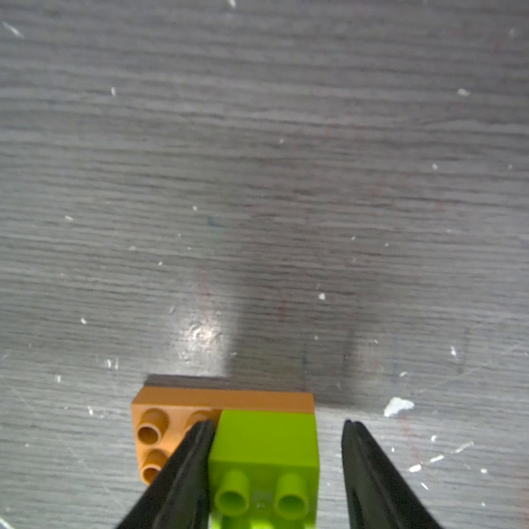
* **wrist-cam end effector alignment to the tan oblong lego brick at pixel (168, 410):** left 4.0 cm, then up 0.4 cm
* **tool tip to the lime green lego brick at pixel (265, 456):** 1.9 cm
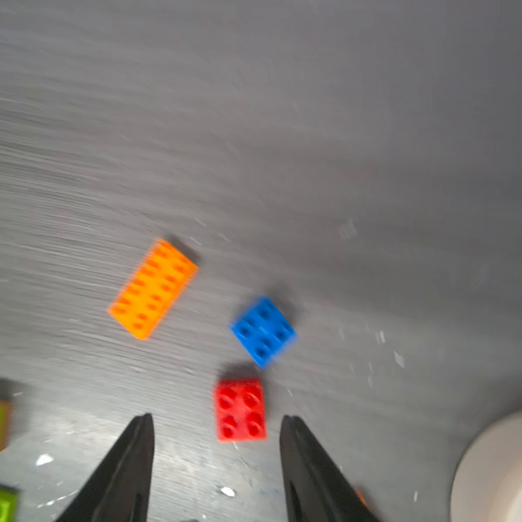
* **tool tip to the red lego brick at pixel (238, 396):** 9.4 cm
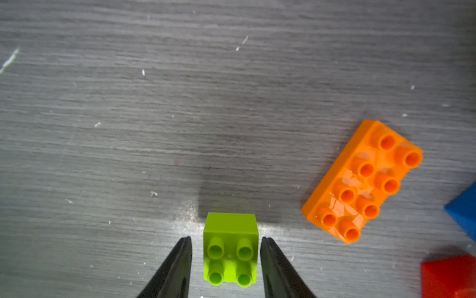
* **tool tip to the lime green brick at pixel (230, 232):** 1.0 cm
